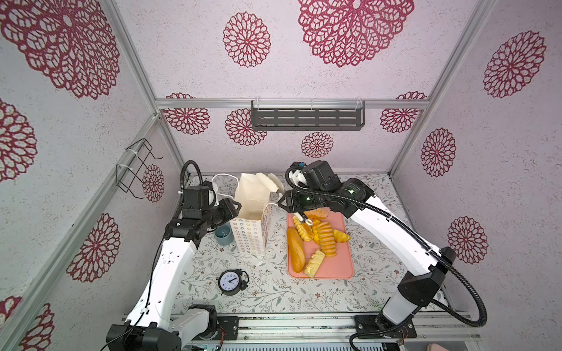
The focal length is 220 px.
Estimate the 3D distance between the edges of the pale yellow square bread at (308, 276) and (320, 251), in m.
0.11
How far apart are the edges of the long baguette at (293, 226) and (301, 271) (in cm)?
19.3
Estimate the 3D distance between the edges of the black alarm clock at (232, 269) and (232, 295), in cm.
9.2
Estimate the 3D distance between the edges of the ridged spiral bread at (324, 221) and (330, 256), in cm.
14.5
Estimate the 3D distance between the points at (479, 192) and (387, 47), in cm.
61.1
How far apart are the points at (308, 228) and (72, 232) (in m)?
0.78
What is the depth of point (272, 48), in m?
0.81
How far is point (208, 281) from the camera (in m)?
0.86
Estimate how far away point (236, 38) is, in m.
0.78
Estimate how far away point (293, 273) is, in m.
0.87
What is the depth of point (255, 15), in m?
0.73
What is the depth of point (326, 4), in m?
0.71
